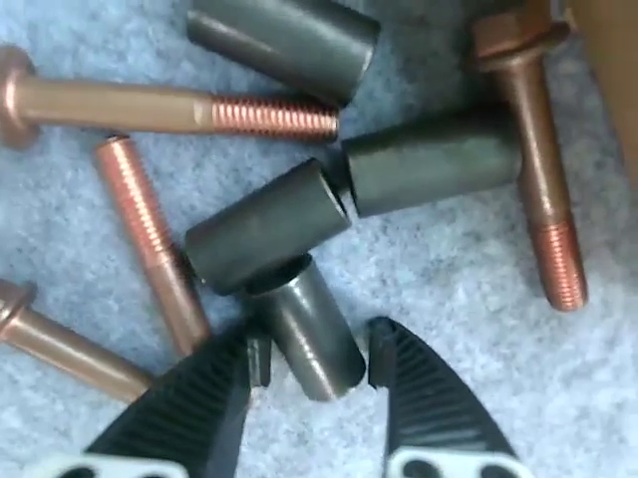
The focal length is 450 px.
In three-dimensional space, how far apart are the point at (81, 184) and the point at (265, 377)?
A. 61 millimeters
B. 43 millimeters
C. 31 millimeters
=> A
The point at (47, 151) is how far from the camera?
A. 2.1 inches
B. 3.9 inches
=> B
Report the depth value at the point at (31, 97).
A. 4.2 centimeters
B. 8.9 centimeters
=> B
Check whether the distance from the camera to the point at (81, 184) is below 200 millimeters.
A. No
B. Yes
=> B
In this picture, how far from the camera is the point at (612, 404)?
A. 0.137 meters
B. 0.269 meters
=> A
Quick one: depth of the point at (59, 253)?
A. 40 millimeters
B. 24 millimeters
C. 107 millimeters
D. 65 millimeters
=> C
